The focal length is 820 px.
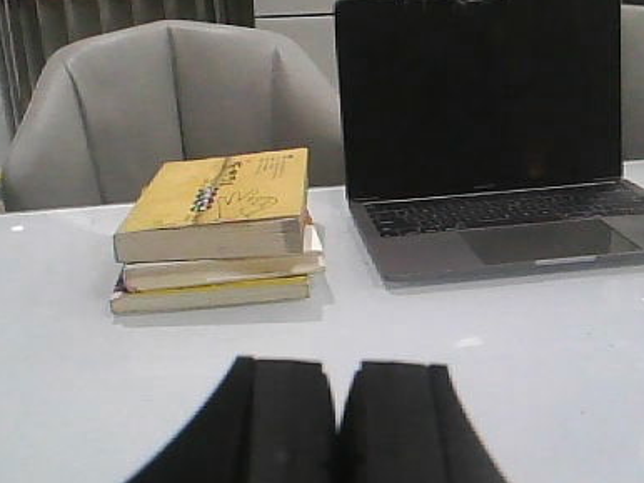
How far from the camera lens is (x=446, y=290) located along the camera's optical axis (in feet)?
2.114

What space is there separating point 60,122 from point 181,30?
0.704 ft

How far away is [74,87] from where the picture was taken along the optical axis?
3.663 ft

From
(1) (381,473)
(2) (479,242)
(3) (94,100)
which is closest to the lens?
(1) (381,473)

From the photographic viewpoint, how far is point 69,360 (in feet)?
1.870

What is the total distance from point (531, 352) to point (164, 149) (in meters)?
0.745

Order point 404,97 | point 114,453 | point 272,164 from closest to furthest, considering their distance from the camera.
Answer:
point 114,453
point 272,164
point 404,97

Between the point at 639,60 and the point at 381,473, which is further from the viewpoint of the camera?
the point at 639,60

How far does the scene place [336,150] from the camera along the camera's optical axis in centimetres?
111.1

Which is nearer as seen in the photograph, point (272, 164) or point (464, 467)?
point (464, 467)

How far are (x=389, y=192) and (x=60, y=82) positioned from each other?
0.523m

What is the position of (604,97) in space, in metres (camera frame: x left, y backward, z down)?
(-0.296, -0.852, -0.151)

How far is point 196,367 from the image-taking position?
0.549 meters

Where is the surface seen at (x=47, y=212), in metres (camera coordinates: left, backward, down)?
(0.293, -0.886, -0.031)

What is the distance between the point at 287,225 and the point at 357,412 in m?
0.523

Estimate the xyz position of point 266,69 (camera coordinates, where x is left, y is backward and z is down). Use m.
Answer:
(0.079, -1.159, -0.244)

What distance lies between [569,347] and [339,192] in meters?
0.408

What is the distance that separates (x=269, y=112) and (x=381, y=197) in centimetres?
37.6

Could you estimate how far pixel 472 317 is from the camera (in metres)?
0.598

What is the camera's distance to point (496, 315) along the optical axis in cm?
59.9

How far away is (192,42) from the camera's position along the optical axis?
115.6cm

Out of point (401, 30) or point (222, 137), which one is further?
point (222, 137)

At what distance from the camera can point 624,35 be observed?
1.171 metres
